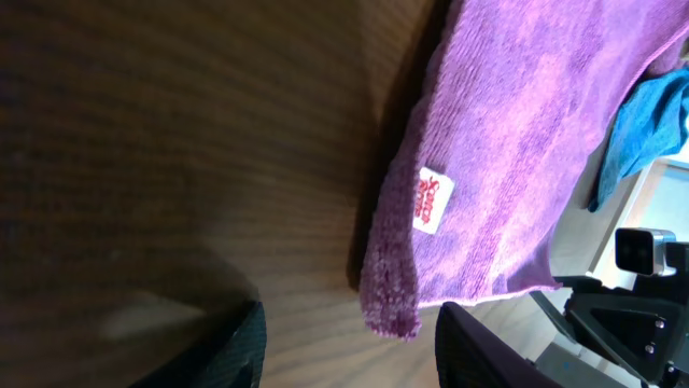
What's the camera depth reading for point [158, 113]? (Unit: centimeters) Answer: It's 6.2 cm away.
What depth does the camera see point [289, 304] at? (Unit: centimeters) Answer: Roughly 10.8 cm from the viewpoint.
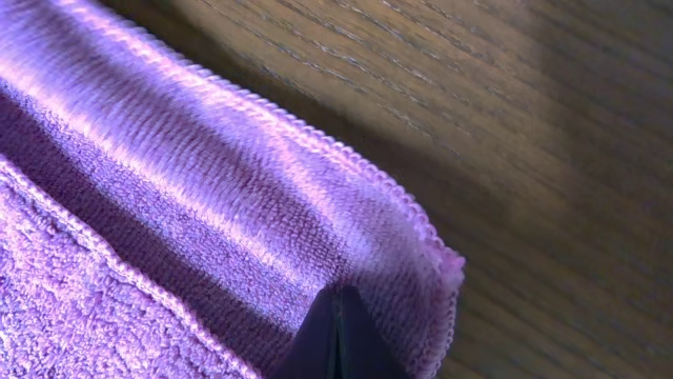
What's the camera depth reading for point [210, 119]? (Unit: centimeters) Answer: It's 10.0 cm away.
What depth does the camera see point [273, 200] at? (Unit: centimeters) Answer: Roughly 9.9 cm from the viewpoint.
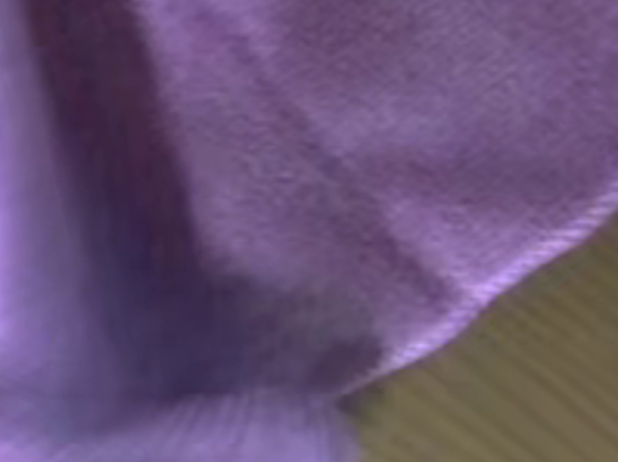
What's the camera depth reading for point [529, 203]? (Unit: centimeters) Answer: It's 20.7 cm away.
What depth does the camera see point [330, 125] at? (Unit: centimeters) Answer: Roughly 19.5 cm from the viewpoint.
